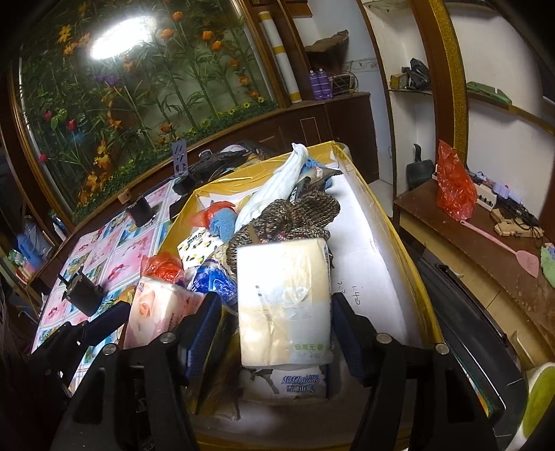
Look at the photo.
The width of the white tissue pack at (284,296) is 4.7 cm.
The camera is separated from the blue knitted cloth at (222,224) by 21.0 cm.
